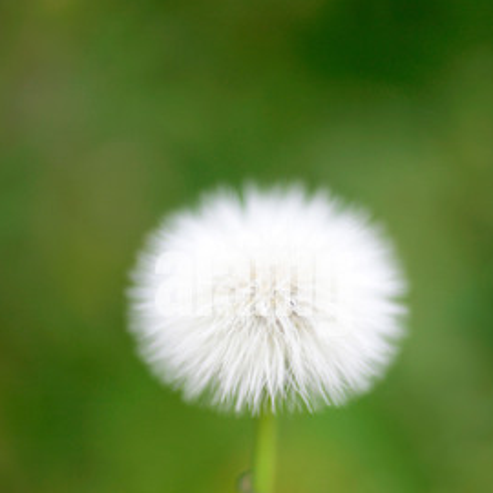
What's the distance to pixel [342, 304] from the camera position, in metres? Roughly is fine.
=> 0.16m.
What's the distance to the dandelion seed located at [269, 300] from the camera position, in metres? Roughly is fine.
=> 0.15m.
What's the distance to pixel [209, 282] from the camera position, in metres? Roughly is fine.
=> 0.16m.
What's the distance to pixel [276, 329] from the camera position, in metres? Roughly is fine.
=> 0.15m.
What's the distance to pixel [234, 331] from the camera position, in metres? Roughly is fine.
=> 0.15m.
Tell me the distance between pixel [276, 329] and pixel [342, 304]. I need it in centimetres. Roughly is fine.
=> 1cm.
